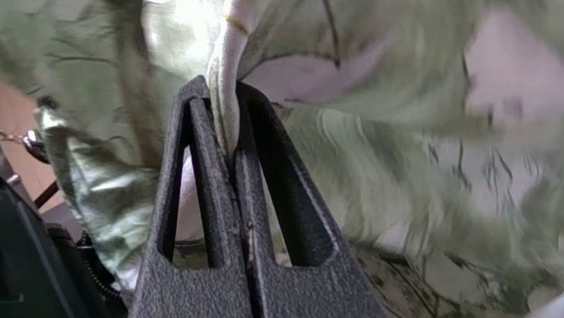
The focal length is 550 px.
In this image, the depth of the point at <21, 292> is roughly 434 mm.
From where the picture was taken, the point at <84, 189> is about 479 mm away.
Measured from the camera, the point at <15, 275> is 438 mm away.
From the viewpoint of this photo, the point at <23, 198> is 538 mm away.
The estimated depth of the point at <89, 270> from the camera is 578 mm.
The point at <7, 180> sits 528 mm from the camera.
